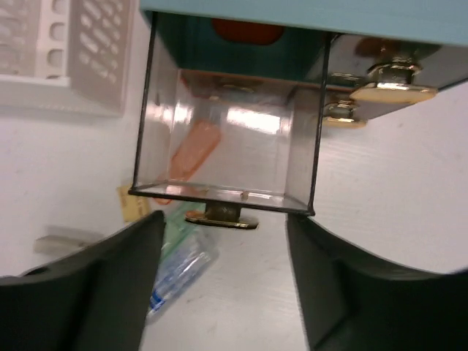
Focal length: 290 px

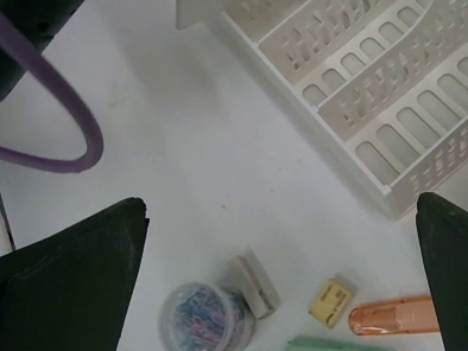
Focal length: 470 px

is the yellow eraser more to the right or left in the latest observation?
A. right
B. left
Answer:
A
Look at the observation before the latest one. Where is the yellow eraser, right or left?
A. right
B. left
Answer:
B
